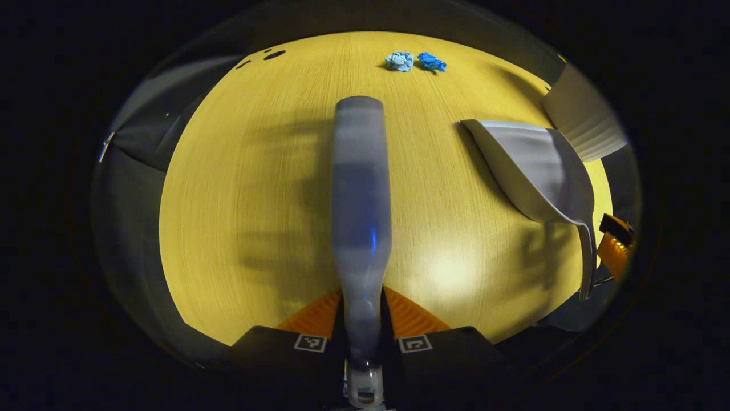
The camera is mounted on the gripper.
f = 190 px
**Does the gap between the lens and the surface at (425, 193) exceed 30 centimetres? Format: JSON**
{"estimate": false}

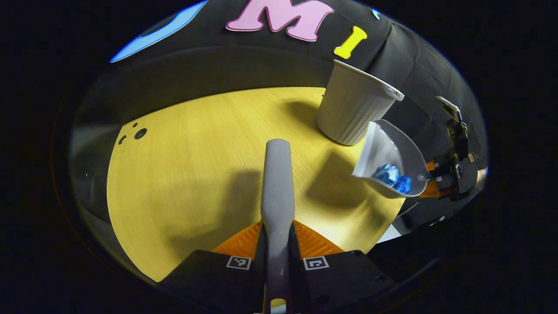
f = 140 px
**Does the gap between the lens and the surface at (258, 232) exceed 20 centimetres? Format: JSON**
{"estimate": false}

